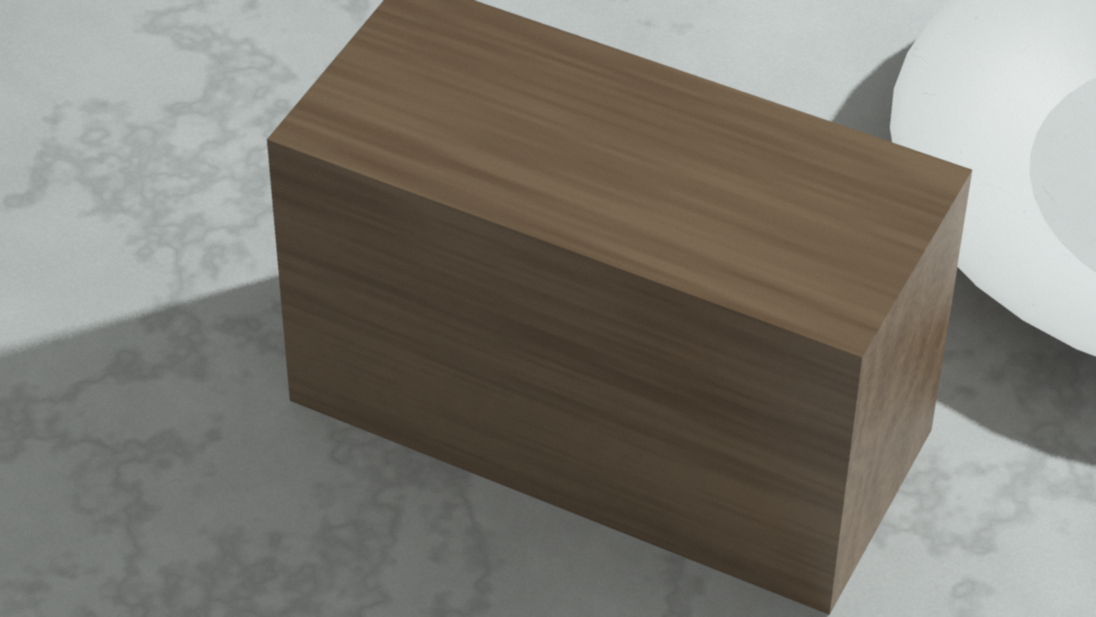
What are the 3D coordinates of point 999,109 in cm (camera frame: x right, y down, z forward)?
(11.5, -5.1, 73.8)

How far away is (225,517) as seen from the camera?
2.151ft

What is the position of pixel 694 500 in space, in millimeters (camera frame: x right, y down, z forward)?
(32, 42, 633)

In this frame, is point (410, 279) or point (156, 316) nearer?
point (410, 279)

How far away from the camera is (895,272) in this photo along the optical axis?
593 mm

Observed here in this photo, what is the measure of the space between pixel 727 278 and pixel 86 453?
0.550 feet

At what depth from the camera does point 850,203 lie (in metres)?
0.606

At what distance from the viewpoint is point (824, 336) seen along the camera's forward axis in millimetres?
580

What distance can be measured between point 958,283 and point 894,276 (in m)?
0.120

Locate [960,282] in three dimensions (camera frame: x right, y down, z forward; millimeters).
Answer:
(101, -6, 708)

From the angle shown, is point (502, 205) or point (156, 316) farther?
point (156, 316)

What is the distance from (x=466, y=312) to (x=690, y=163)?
59mm

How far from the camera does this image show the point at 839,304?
0.586 metres

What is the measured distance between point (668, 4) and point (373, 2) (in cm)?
7.9

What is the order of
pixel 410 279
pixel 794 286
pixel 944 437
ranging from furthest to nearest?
1. pixel 944 437
2. pixel 410 279
3. pixel 794 286

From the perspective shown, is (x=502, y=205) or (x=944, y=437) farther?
(x=944, y=437)

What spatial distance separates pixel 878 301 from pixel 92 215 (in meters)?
0.227

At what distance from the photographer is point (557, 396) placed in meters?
0.631

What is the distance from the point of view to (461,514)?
0.657 m

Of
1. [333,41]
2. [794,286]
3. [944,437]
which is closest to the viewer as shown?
[794,286]

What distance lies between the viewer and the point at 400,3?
25.56 inches

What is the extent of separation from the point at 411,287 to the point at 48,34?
0.610ft

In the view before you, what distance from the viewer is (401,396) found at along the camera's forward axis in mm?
658
